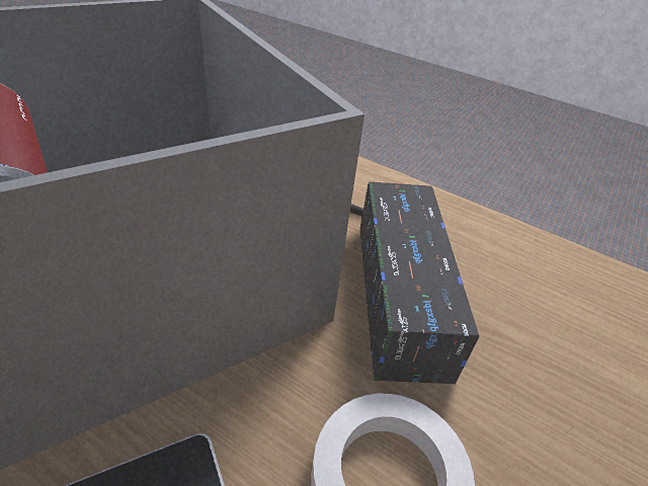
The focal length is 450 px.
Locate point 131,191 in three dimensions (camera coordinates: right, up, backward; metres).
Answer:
(-0.105, 0.028, -0.246)

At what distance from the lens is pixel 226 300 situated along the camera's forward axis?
0.34 meters

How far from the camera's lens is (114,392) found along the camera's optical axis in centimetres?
33.8

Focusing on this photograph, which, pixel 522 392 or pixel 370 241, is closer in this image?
pixel 522 392

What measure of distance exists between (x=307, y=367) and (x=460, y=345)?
135mm

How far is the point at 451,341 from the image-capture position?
363mm

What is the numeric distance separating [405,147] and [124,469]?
2233mm

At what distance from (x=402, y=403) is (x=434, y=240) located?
0.526 feet

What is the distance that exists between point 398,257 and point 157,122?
0.33 m

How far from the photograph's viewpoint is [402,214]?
1.541ft

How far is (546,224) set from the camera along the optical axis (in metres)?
1.97

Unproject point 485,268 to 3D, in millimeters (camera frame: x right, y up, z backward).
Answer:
(187, -30, -524)

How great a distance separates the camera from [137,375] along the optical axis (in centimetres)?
34.0

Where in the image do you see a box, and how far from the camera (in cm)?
[413,288], 39.2 cm

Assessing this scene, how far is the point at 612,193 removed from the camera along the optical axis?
2199mm

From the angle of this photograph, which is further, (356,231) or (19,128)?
(356,231)

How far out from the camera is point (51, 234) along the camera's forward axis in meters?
0.24

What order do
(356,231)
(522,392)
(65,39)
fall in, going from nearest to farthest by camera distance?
1. (522,392)
2. (65,39)
3. (356,231)
